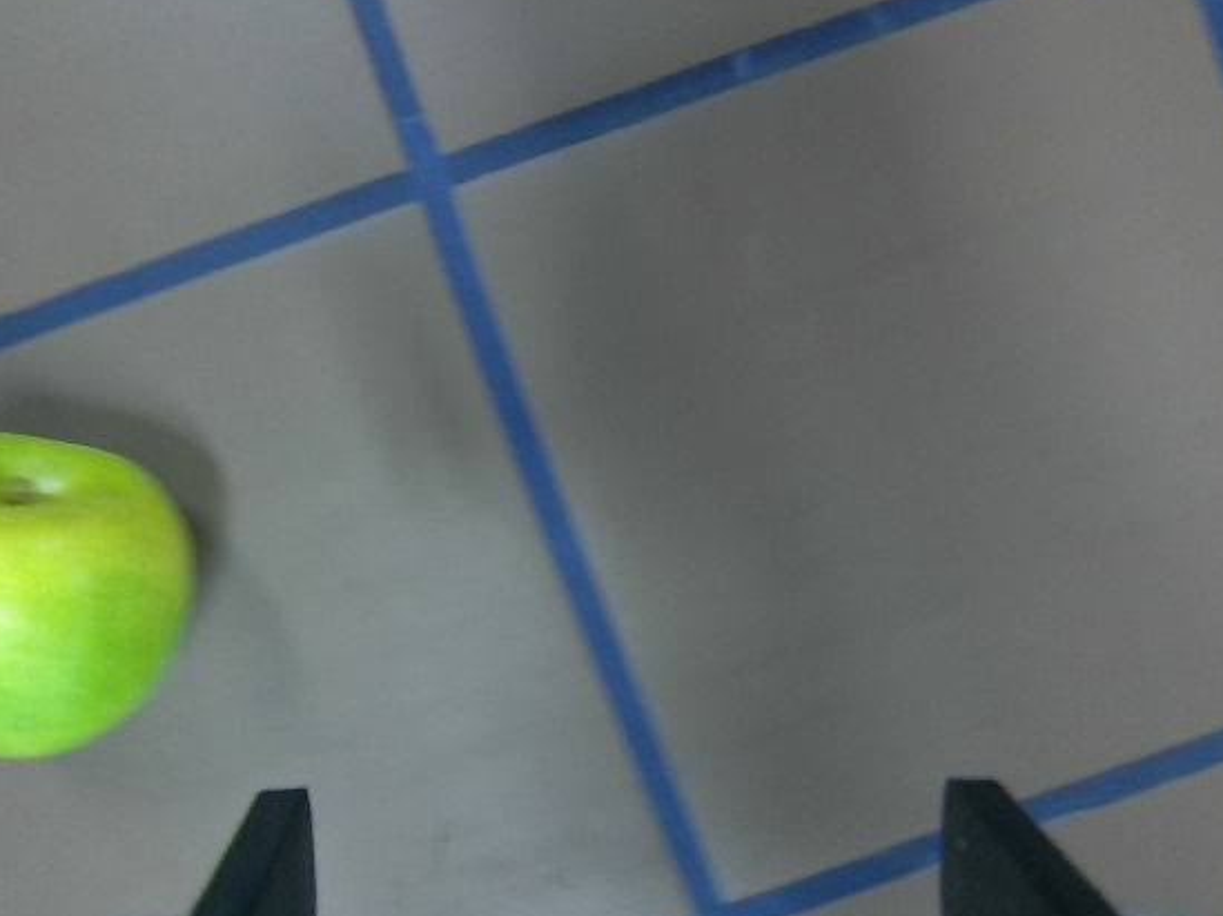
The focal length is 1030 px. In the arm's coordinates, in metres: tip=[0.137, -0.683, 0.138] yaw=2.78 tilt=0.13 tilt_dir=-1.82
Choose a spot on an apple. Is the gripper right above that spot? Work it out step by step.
Apple: at (12, 571)
Where the gripper would land: (595, 644)
Gap right in the picture: about -0.145 m
Gap up in the picture: about 0.029 m
Picture right, in the arm's axes = (cos(yaw), sin(yaw)) = (cos(2.78), sin(2.78)) = (-0.935, 0.354)
Picture up, in the arm's axes = (-sin(yaw), cos(yaw)) = (-0.354, -0.935)
Move = gap right * picture right + gap up * picture up = -0.145 * (-0.935, 0.354) + 0.029 * (-0.354, -0.935) = (0.125, -0.078) m
New position = tip + move = (0.137, -0.683) + (0.125, -0.078) = (0.262, -0.761) m
Distance to move = sqrt(0.125^2 + (-0.078)^2) = 0.147 m
Lined up (within 0.02 m)? 0.147 >= 0.02, so no
